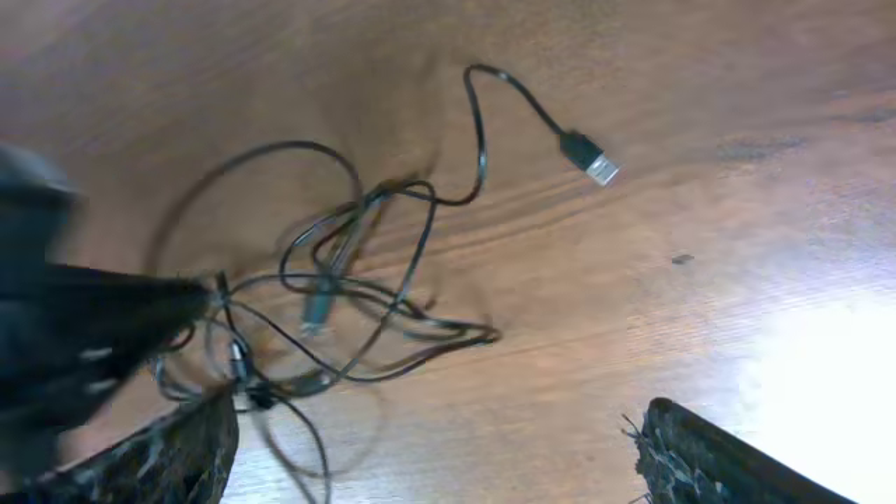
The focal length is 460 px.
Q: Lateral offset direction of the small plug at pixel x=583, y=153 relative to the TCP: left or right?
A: right
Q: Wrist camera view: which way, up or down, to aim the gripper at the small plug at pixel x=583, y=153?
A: up
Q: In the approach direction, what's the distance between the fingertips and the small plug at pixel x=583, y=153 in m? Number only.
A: 0.195
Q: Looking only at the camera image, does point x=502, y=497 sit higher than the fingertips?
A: no
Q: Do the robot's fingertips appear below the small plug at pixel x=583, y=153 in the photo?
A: yes
